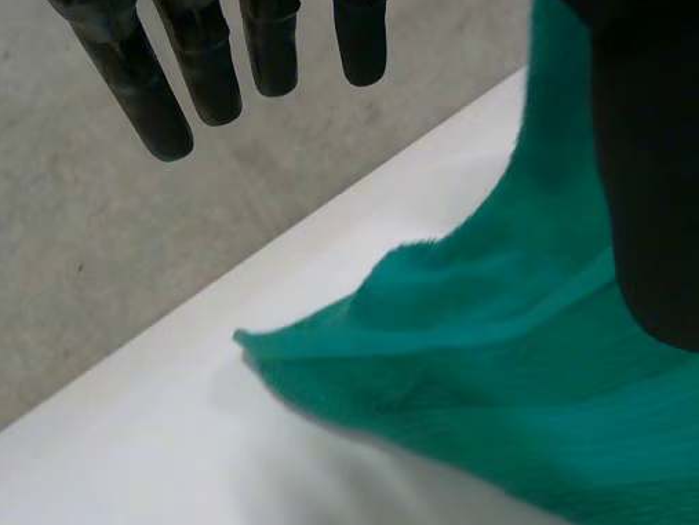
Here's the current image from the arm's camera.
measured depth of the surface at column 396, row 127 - 0.776 m
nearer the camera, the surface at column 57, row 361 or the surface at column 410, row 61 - The surface at column 57, row 361
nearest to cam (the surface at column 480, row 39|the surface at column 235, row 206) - The surface at column 235, row 206
